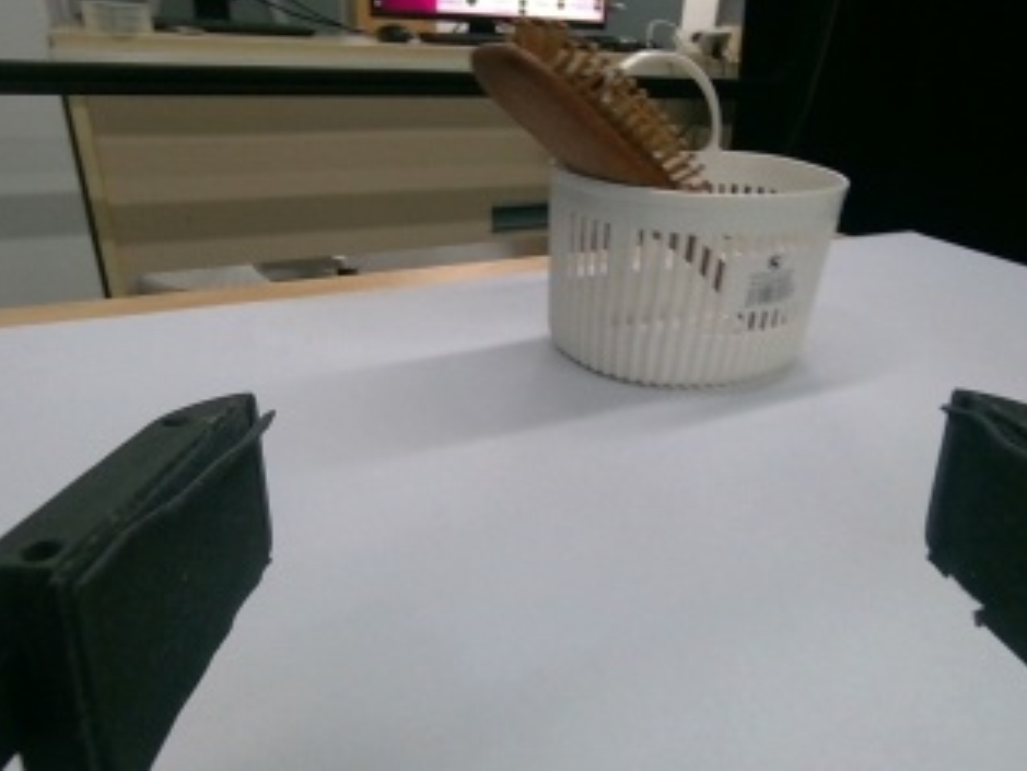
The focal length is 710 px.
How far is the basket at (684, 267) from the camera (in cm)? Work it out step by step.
True size ≈ 13.9 cm
Edge pixels: (553, 264), (822, 270)
Apparent size = √((822 - 553)² + (270 - 264)²) = 269 px
Distance = focal length × true size / apparent size = 710 × 13.9 / 269 = 36.7 cm
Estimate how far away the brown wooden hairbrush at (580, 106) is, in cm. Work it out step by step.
True size ≈ 9.3 cm
Edge pixels: (512, 43), (668, 188)
Apparent size = √((668 - 512)² + (188 - 43)²) = 213 px
Distance = focal length × true size / apparent size = 710 × 9.3 / 213 = 31.0 cm
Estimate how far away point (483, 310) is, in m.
0.461
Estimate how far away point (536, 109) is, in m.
0.310
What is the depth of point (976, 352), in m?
0.438
